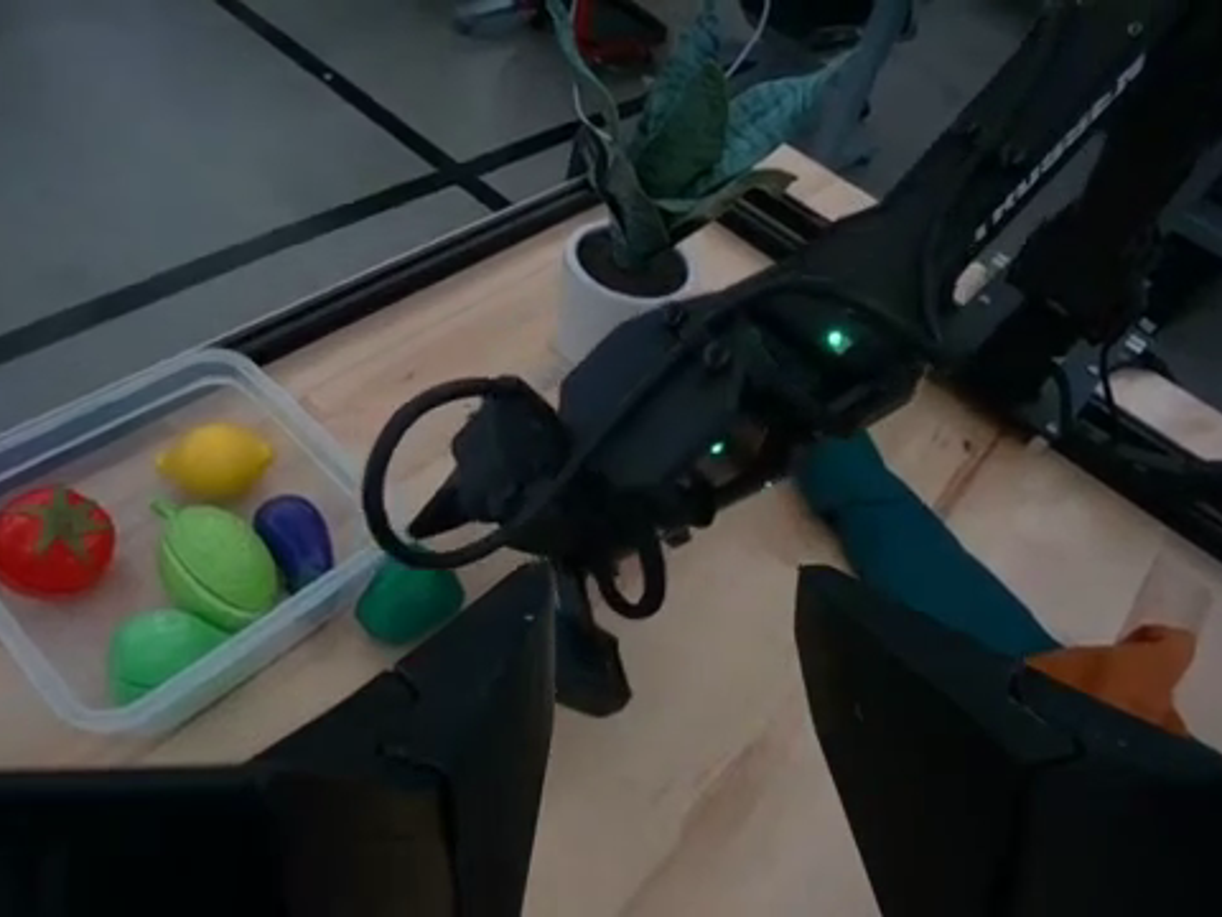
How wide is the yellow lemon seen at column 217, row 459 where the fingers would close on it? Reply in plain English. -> The width across the yellow lemon seen at column 217, row 459 works out to 4.5 cm.
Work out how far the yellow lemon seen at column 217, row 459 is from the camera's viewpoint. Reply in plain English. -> Along the camera's viewing axis, the yellow lemon seen at column 217, row 459 is 45.5 cm out.
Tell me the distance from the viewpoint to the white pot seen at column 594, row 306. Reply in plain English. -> The camera is separated from the white pot seen at column 594, row 306 by 57.2 cm.
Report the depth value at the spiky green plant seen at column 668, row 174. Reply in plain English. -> The distance between the lens and the spiky green plant seen at column 668, row 174 is 50.9 cm.
